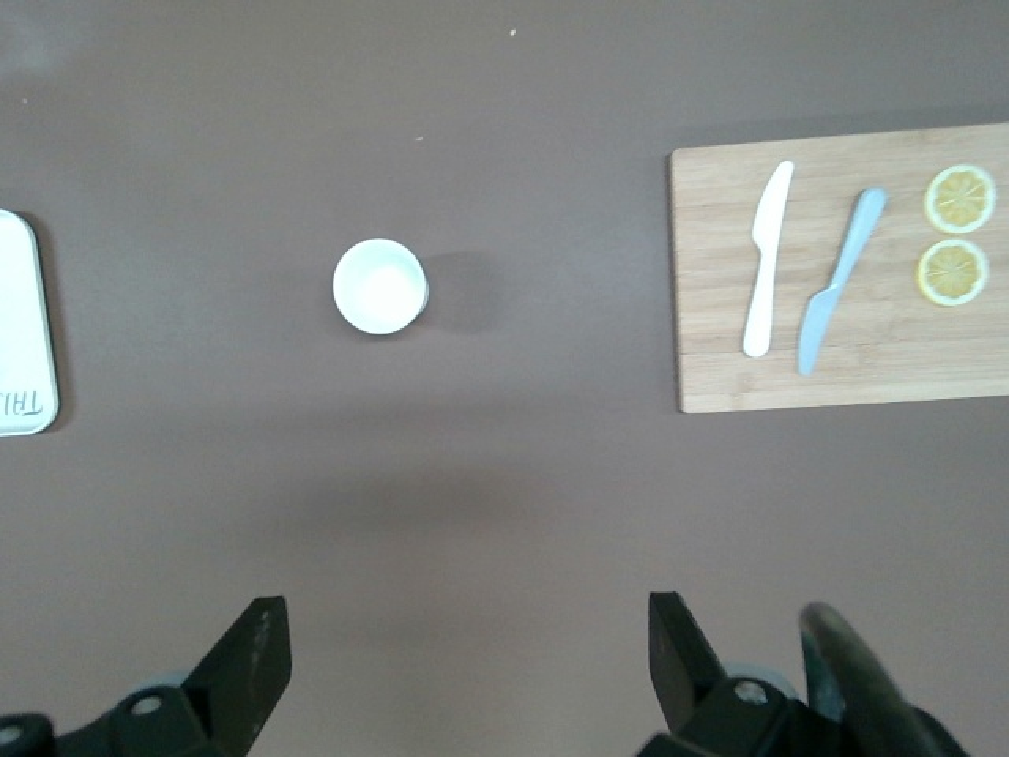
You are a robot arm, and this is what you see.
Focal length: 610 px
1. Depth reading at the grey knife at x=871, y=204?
around 0.526m
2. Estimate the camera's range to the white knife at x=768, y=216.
around 0.533m
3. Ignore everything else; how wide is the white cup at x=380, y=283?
around 0.076m
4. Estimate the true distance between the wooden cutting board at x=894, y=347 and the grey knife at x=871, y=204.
around 0.129m
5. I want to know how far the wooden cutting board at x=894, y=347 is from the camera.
around 0.542m
